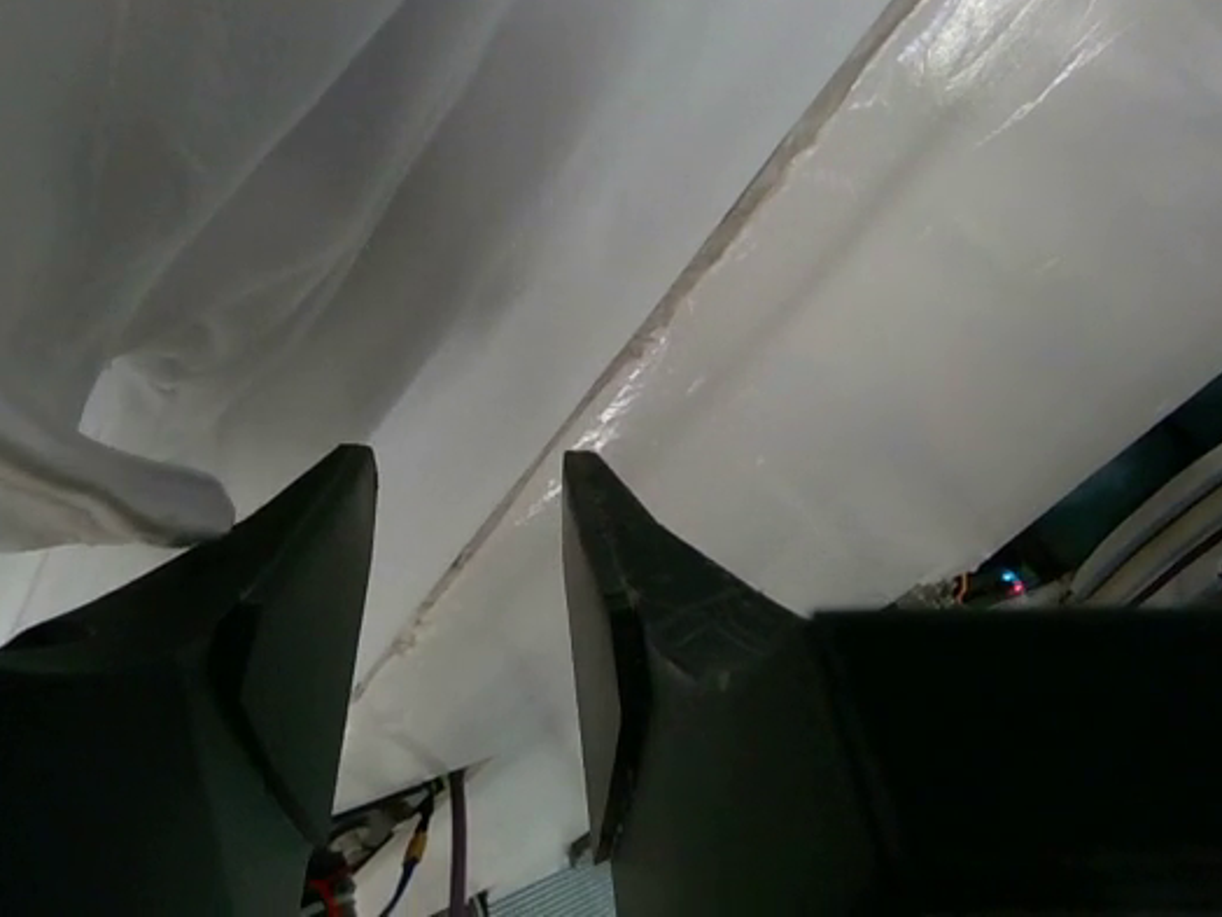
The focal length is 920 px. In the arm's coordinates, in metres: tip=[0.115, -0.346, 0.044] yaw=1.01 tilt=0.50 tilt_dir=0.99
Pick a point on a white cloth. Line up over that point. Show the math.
White cloth: pixel (239, 148)
Where the gripper would land: (404, 352)
Error right in the image ≈ -0.019 m
Error up in the image ≈ 0.053 m
Image right, in the arm's axes = (cos(yaw), sin(yaw)) = (cos(1.01), sin(1.01)) = (0.532, 0.847)
Image up, in the arm's axes = (-sin(yaw), cos(yaw)) = (-0.847, 0.532)
Move = error right × image right + error up × image up = -0.019 × (0.532, 0.847) + 0.053 × (-0.847, 0.532) = (-0.055, 0.012) m
New position = tip + move = (0.115, -0.346) + (-0.055, 0.012) = (0.060, -0.334) m
Length of the move = √((-0.055)² + 0.012²) = 0.056 m
Lined up already (within 0.02 m)? 0.056 ≥ 0.02, so no
